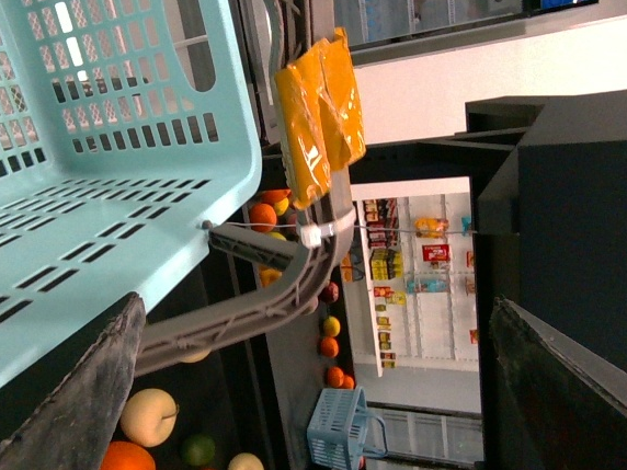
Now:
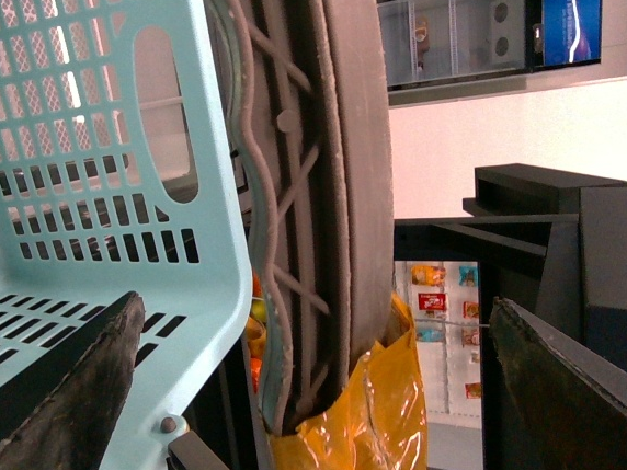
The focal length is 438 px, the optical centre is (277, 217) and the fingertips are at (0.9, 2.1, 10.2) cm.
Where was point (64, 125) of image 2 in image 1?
[105, 34]
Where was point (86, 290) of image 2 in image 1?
[128, 172]
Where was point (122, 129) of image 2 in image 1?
[152, 34]
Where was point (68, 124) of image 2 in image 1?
[109, 32]
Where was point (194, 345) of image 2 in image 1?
[220, 191]
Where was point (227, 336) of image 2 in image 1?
[244, 189]
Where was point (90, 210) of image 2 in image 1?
[129, 105]
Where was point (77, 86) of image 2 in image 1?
[114, 0]
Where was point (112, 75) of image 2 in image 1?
out of view
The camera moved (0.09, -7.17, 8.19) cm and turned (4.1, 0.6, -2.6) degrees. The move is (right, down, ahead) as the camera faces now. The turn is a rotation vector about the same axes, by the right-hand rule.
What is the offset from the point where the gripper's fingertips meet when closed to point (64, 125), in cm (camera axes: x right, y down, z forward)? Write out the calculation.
In image 1: (105, 34)
Lens distortion: small
With the camera's turn undone = (105, 34) rotated by (-4.1, -0.6, 2.6) degrees = (112, 62)
Disparity in y = 62 − 125 = -63 px
Pixels from centre = 62 − 217 = -155 px
Depth = (focal length × move down − pixels from centre × move ahead) / disparity = (438 × (-7.17) − (-155) × 8.19) / (-63) = (-3140.46 − (-1269.45)) / (-63) = -1871.01 / (-63) = 29.7 cm
Right of the camera ≈ -14.6 cm
Down from the camera ≈ -6.3 cm
From the fingertips = (right, down, depth) − fingertips = (-14.6, -6.3, 29.7) − (0.9, 2.1, 10.2) = (-15.5, -8.4, 19.5) cm
Between the fingers? no
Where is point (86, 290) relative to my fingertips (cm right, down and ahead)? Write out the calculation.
In image 1: (128, 172)
Lens distortion: small
With the camera's turn undone = (128, 172) rotated by (-4.1, -0.6, 2.6) degrees = (125, 197)
Disparity in y = 197 − 290 = -93 px
Pixels from centre = 197 − 217 = -20 px
Depth = (focal length × move down − pixels from centre × move ahead) / disparity = (438 × (-7.17) − (-20) × 8.19) / (-93) = (-3140.46 − (-163.8)) / (-93) = -2976.66 / (-93) = 32.0 cm
Right of the camera ≈ -14.1 cm
Down from the camera ≈ 5.4 cm
From the fingertips = (right, down, depth) − fingertips = (-14.1, 5.4, 32.0) − (0.9, 2.1, 10.2) = (-15.0, 3.3, 21.8) cm
Between the fingers? no
